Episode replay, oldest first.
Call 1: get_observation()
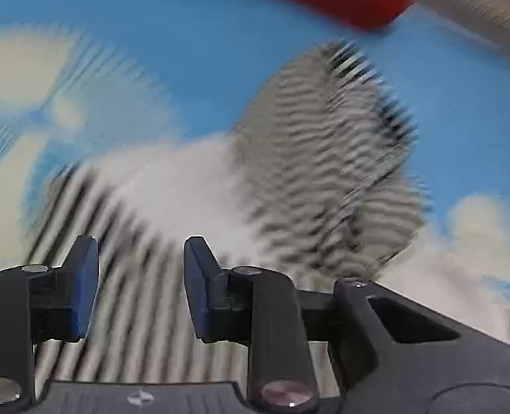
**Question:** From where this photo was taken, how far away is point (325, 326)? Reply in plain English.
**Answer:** Looks like 99 mm.

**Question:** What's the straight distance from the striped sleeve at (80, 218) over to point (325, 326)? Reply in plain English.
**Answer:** The distance is about 312 mm.

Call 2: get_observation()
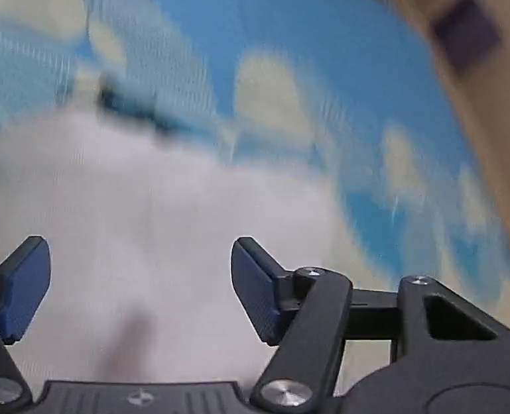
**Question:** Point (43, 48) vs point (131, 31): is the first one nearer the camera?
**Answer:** yes

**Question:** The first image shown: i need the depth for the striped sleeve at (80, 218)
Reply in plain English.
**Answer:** The depth is 370 mm.

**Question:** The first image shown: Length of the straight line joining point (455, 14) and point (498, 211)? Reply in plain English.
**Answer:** Looks like 628 mm.

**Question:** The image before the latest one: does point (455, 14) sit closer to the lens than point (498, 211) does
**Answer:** no

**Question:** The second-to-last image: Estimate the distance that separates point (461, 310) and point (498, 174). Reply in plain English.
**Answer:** They're about 301 mm apart.

